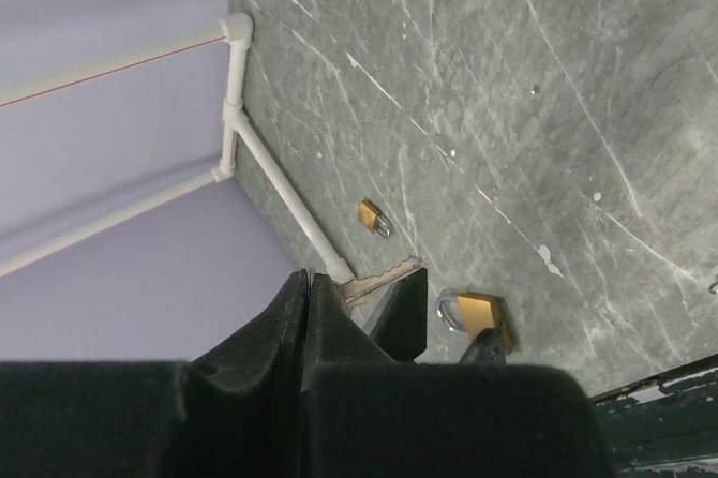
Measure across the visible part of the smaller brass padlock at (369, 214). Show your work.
Real size ≈ 5.7 cm
Opposite edges: (359, 204), (389, 234)
Size in pixels = sqrt((389 - 359)^2 + (234 - 204)^2) = 42 px
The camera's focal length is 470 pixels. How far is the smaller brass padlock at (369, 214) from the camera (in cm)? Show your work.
Depth = focal length * real size / size in pixels = 470 * 5.7 / 42 = 63.8 cm
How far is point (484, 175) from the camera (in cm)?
43.6
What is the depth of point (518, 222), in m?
0.428
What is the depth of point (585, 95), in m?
0.328
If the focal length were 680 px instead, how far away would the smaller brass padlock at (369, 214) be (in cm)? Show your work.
Depth = focal length * real size / size in pixels = 680 * 5.7 / 42 = 92.3 cm
